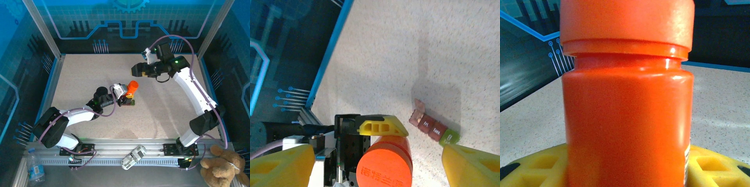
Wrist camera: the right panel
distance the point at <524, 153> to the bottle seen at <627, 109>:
374 millimeters.
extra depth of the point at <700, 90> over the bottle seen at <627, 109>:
405 millimeters.
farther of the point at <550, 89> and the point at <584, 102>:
The point at <550, 89>.
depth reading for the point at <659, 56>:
48 millimeters.
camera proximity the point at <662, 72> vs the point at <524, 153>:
The point at <662, 72>.
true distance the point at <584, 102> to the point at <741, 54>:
669 millimeters.
